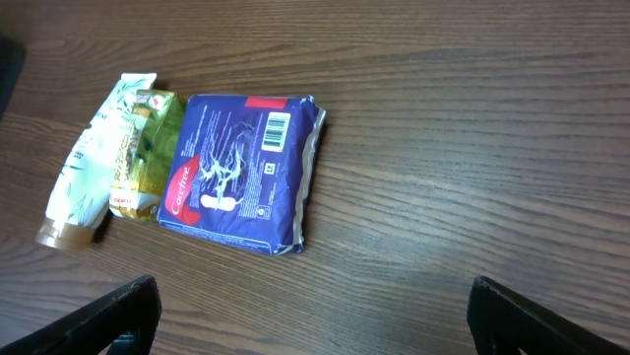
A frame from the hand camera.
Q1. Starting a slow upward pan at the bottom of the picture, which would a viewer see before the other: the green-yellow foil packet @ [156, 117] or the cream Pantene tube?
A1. the cream Pantene tube

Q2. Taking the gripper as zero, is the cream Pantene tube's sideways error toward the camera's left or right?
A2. left

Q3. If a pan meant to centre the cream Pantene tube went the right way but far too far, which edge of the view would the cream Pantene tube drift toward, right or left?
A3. right

